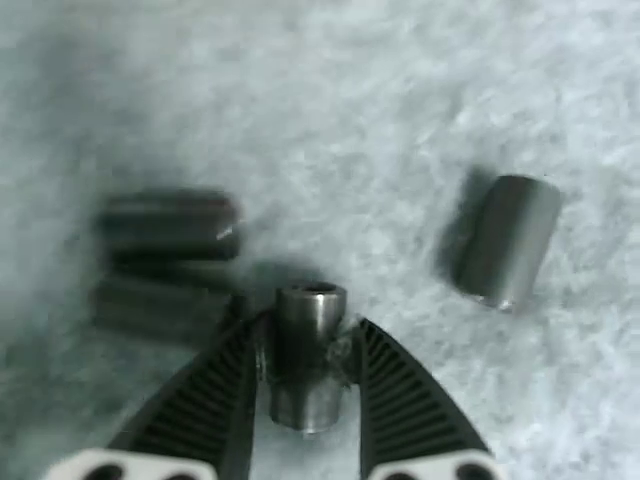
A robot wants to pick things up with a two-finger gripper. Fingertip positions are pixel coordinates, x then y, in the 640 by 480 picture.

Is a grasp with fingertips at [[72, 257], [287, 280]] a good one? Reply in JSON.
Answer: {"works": true}

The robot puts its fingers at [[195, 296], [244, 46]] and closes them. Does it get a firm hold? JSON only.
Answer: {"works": false, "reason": "finger_hits_object"}

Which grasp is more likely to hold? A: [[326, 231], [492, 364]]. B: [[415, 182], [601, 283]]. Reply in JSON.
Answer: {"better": "B", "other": "misses"}

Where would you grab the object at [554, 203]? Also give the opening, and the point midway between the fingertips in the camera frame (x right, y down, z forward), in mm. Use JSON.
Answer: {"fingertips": [[430, 217], [574, 274]], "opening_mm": 40, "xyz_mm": [45, 1, 119]}

